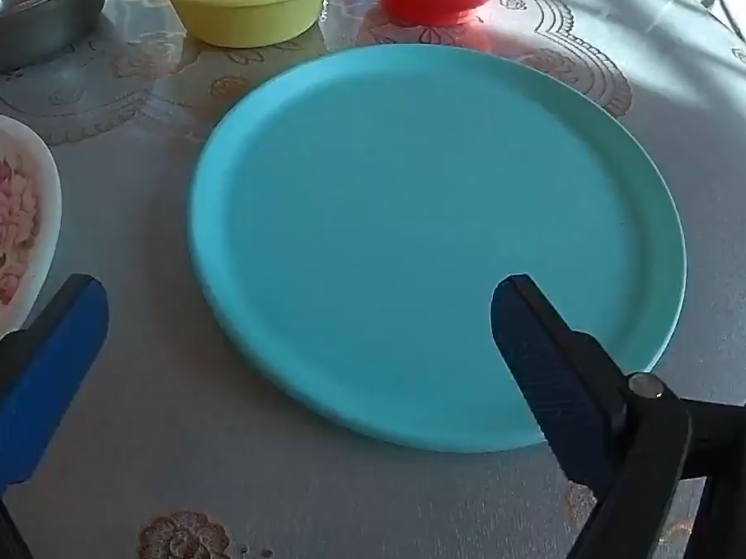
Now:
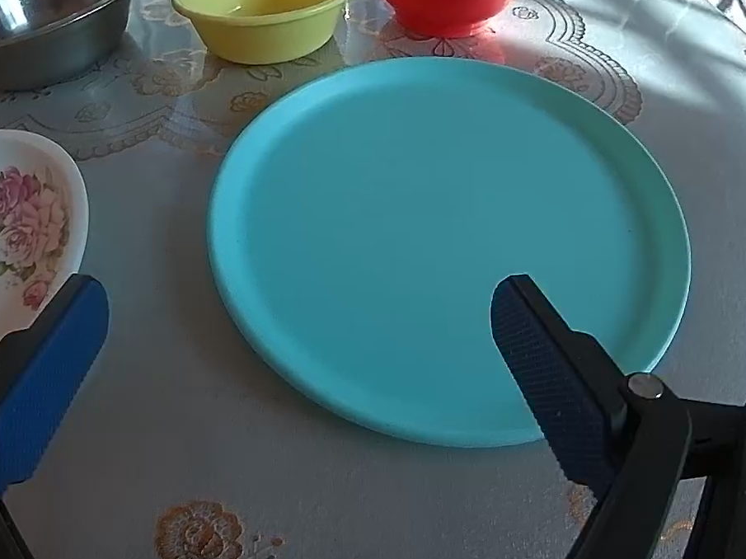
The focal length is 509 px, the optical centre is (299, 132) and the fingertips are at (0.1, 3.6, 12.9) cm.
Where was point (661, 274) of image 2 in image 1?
[655, 272]
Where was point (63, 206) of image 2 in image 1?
[34, 194]
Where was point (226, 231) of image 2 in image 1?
[207, 223]
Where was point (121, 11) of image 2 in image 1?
out of view
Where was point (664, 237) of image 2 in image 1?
[658, 234]
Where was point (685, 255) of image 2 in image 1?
[680, 253]
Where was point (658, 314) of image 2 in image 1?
[652, 312]
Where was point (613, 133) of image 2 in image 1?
[607, 127]
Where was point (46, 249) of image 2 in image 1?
[17, 239]
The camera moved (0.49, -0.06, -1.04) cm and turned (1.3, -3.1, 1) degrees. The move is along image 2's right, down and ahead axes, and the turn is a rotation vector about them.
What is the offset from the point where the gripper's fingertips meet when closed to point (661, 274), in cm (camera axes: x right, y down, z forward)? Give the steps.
In image 1: (655, 272)
Lens distortion: large, but it has little effect on this depth
With the camera's turn undone = (655, 272) rotated by (-1.3, 3.1, -1) degrees = (703, 284)
Shift in x = 703 - 661 = 42 px
Pixels from centre = 703 - 299 = 404 px
Depth = (focal length · move right - pixels from centre · move ahead) / shift = (509 · 0.49 - 404 · (-1.04)) / 42 = (249.41 - (-420.16)) / 42 = 669.57 / 42 = 15.9 cm
Right of the camera ≈ 14.4 cm
Down from the camera ≈ 5.6 cm
From the fingertips = (right, down, depth) - fingertips = (14.4, 5.6, 15.9) - (0.1, 3.6, 12.9) = (14.3, 2.0, 3.0) cm
Would closing now pinch that exact spot? no
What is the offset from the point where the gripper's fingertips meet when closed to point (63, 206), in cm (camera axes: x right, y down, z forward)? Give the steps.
In image 1: (34, 194)
Lens distortion: too large to triangulate
Estimated depth ≈ 20.3 cm
Right of the camera ≈ -10.3 cm
Down from the camera ≈ 3.2 cm
From the fingertips = (right, down, depth) - fingertips = (-10.3, 3.2, 20.3) - (0.1, 3.6, 12.9) = (-10.4, -0.4, 7.4) cm
Would closing now pinch that exact spot? no
